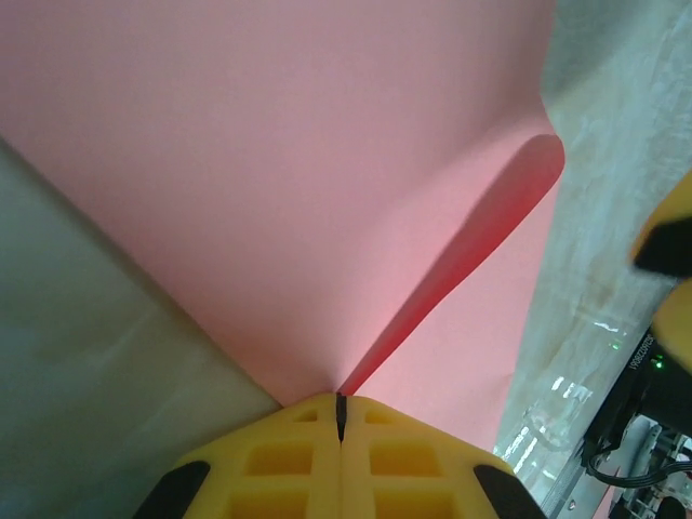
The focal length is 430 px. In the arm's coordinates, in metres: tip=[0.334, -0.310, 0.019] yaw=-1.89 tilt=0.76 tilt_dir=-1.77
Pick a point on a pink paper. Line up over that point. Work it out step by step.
Pink paper: at (289, 159)
Spot straight below the gripper: (333, 411)
Offset right in the picture ≈ -0.011 m
Offset up in the picture ≈ 0.056 m
Picture right, in the arm's axes = (cos(yaw), sin(yaw)) = (cos(-1.89), sin(-1.89)) = (-0.314, -0.949)
Picture up, in the arm's axes = (-sin(yaw), cos(yaw)) = (0.949, -0.314)
Move = offset right · picture right + offset up · picture up = -0.011 · (-0.314, -0.949) + 0.056 · (0.949, -0.314) = (0.057, -0.007) m
Target = tip + move = (0.334, -0.310) + (0.057, -0.007) = (0.391, -0.317) m
Distance to move = √(0.057² + (-0.007)²) = 0.057 m
Already lined up (within 0.02 m)? 0.057 ≥ 0.02, so no
